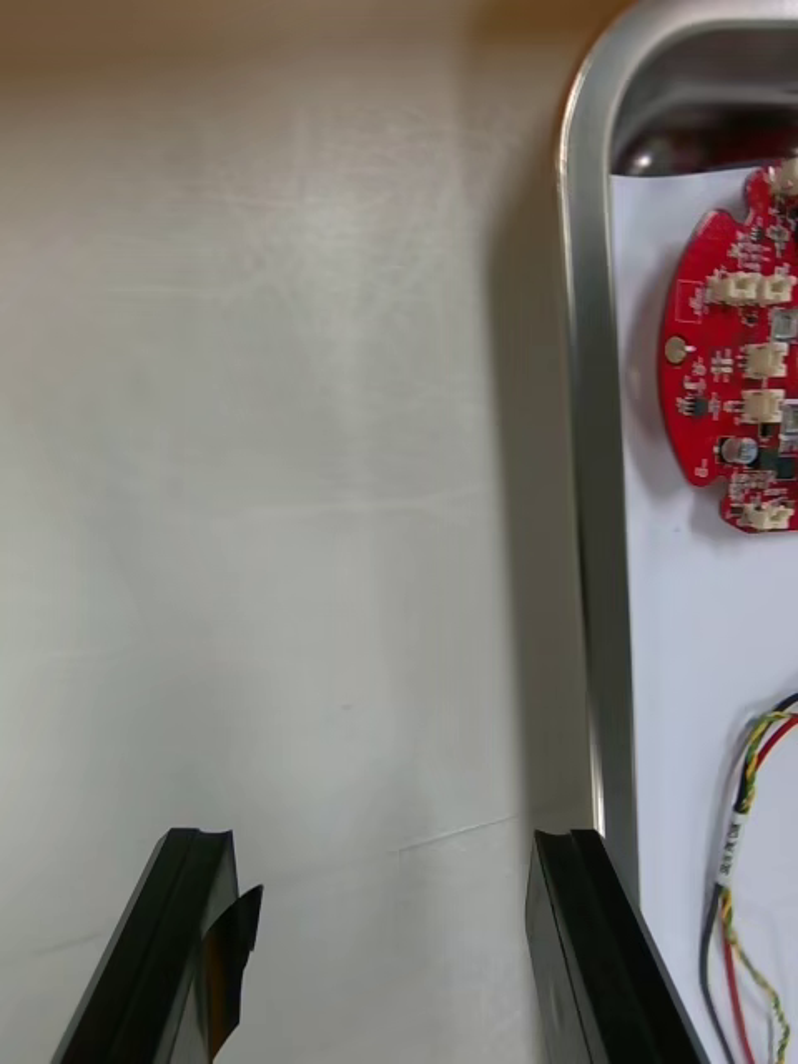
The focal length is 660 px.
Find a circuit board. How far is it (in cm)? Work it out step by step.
Location: (730, 351)
Edge pixels: (727, 210), (727, 522)
Size in the image = 522 - 210 = 312 px
Actual size ~ 7.5 cm
Depth = focal length * actual size / size in the image = 660 * 7.5 / 312 = 15.9 cm
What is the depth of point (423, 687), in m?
0.17
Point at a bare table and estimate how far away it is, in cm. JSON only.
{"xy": [283, 433], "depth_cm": 15.5}
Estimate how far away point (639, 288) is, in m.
0.17
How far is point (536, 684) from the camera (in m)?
0.18
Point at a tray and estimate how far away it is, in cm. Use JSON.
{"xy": [582, 499], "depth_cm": 16.6}
